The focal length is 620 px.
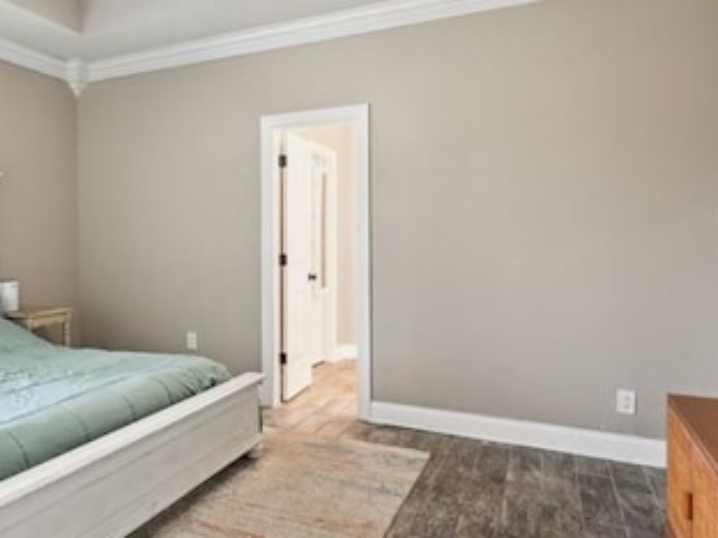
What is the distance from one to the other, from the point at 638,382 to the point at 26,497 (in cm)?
315

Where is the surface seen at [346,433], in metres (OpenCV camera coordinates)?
(-0.12, 1.01, 3.96)

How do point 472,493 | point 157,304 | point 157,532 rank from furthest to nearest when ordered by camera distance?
1. point 157,304
2. point 472,493
3. point 157,532

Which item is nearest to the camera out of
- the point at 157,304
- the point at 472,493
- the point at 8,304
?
the point at 472,493

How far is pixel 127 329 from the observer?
4.71 meters

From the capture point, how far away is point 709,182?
3.61 meters

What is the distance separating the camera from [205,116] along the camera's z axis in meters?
4.44

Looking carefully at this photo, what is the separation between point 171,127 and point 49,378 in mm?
2536

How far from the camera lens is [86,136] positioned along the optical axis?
4754 millimetres

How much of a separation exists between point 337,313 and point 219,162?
2.56m

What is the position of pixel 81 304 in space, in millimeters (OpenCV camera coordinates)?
(-2326, 306, 4819)

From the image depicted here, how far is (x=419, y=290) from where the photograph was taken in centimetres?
408

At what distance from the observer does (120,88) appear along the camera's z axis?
463 cm

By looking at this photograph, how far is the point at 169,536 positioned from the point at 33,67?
3660mm

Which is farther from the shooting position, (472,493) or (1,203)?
(1,203)

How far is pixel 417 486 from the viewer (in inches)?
127

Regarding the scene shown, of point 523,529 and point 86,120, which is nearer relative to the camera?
point 523,529

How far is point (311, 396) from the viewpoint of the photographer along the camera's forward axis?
15.8ft

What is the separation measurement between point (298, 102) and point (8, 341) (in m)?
2.45

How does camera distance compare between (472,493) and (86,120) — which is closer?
(472,493)

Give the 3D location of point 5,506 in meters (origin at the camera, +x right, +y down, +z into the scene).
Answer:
(-1.04, 0.71, 1.68)

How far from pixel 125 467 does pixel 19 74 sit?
3.38 metres

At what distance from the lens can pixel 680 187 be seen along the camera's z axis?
364 cm
